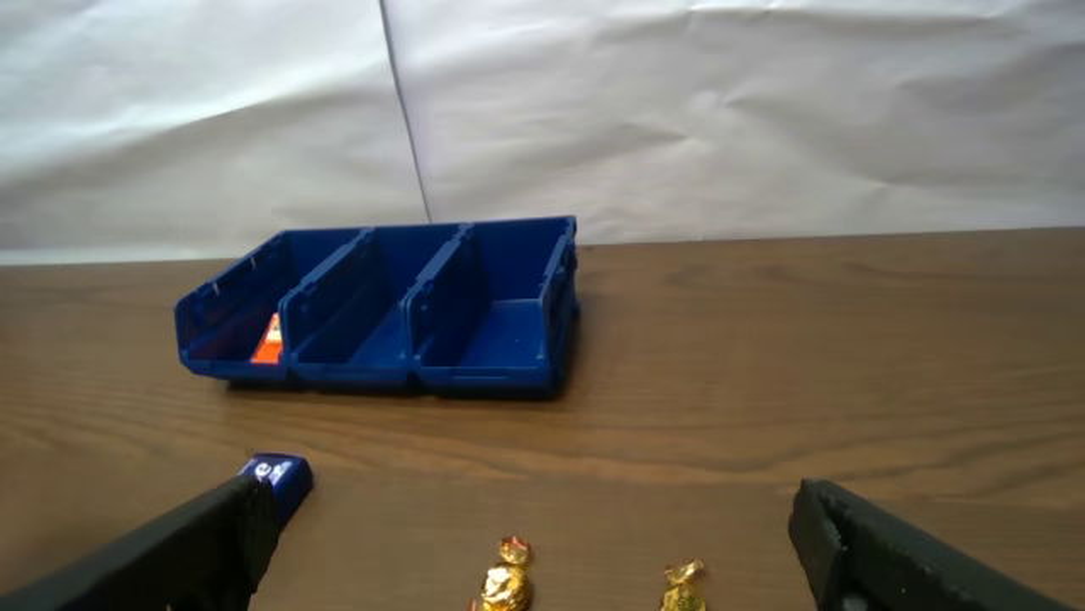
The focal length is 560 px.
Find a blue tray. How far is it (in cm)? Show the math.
Pixel: (434, 306)
Opposite edges: (178, 304), (577, 304)
Span in pixels = 577 - 178 = 399 px
Physical span ≈ 31.0 cm
Depth = focal length × physical span / span in pixels = 560 × 31.0 / 399 = 43.5 cm
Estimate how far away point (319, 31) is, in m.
0.552
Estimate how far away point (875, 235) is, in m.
0.545
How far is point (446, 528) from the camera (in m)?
0.308
